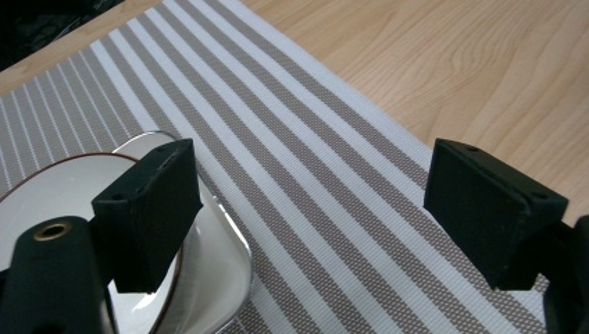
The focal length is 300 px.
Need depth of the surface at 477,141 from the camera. I'd estimate 20.0 cm.
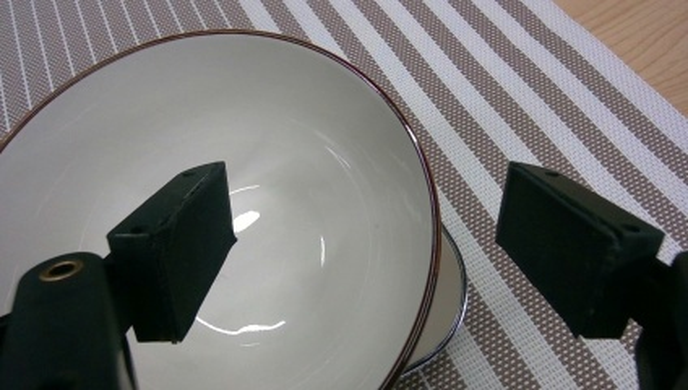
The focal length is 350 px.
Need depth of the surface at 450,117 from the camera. I'd estimate 16.7 cm.
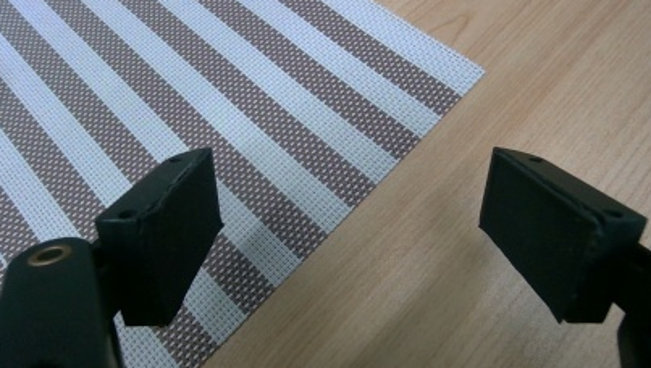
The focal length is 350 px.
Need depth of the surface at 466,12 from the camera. I'd estimate 13.6 cm.
